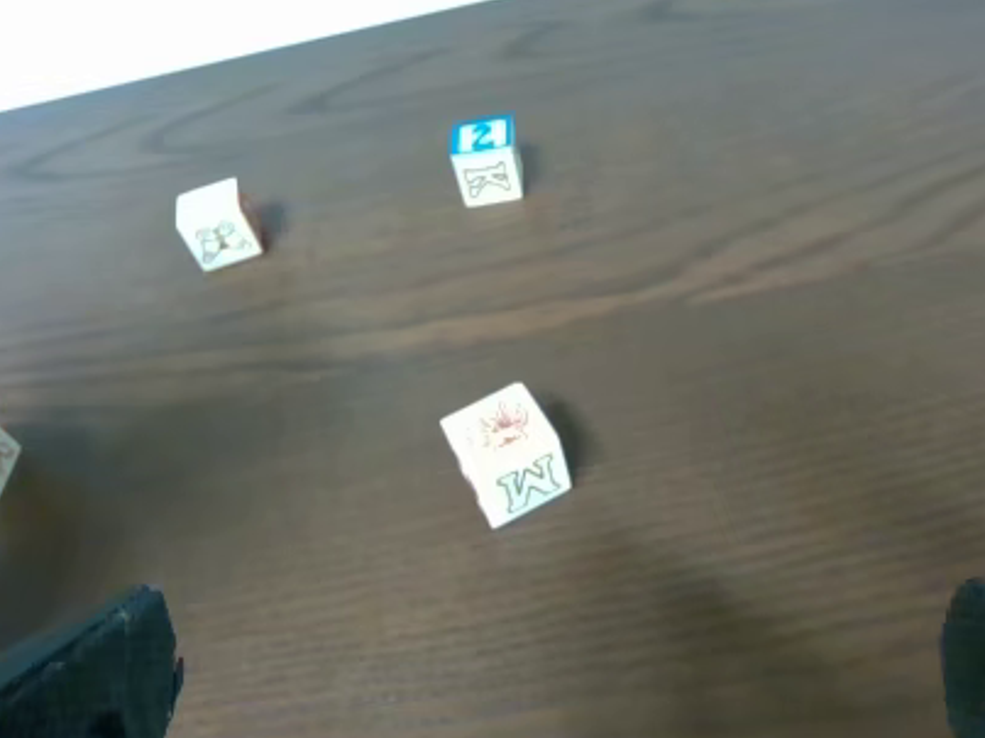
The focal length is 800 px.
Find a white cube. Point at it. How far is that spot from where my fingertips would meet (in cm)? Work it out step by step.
Where the fingertips would meet: at (546, 647), depth: about 9.5 cm
White cube: at (487, 162), depth: about 37.2 cm
Ahead = object depth - fingertip depth = 37.2 - 9.5 = 27.7 cm
Right of the fingertips: about -2.8 cm
Down from the fingertips: about -12.6 cm
Total distance = sqrt(ahead^2 + right^2 + down^2) = sqrt(27.7^2 + (-2.8)^2 + (-12.6)^2) = 30.6 cm
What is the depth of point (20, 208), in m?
0.466
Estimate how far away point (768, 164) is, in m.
0.374
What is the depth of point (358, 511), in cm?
27.6
